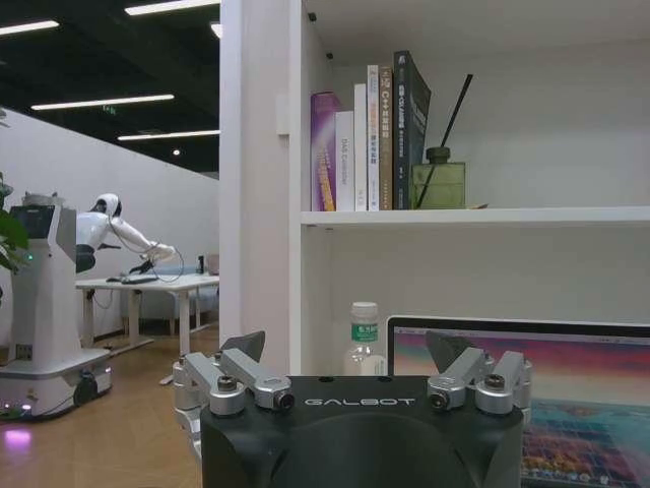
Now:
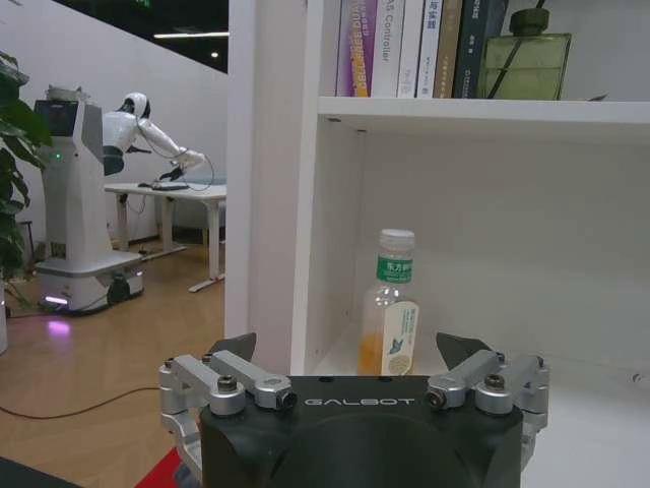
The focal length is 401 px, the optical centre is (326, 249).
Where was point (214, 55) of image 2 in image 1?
[176, 153]
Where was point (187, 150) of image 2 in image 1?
[158, 244]
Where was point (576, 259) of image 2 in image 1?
[501, 315]
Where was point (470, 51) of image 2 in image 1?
[401, 177]
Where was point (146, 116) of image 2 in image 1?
[117, 214]
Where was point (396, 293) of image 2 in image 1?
[368, 350]
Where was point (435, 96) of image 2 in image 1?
[380, 206]
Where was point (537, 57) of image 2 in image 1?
[446, 176]
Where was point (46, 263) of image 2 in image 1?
[8, 367]
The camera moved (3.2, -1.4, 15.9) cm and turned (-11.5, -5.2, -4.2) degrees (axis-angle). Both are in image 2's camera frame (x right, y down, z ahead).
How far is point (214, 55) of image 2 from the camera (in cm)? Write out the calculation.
Match in image 1: (176, 153)
Lens distortion: small
With the camera's turn undone = (176, 153) rotated by (11.5, 5.2, 4.2) degrees = (218, 56)
Disparity in x = 218 - 214 = 4 px, too small to triangulate
Depth by eye ≈ 562.7 cm
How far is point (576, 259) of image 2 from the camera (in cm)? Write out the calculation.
Match in image 1: (501, 315)
Lens distortion: small
With the camera's turn undone = (501, 315) rotated by (11.5, 5.2, 4.2) degrees = (540, 249)
Disparity in x = 540 - 576 = -36 px
Pixels from centre = 540 - 326 = 214 px
Depth = (focal length × move right - pixels from centre × move ahead) / disparity = (401 × 3.2 - 214 × 15.9) / (-36) = (1283.2 - 3402.6) / (-36) = -2119.4 / (-36) = 58.9 cm
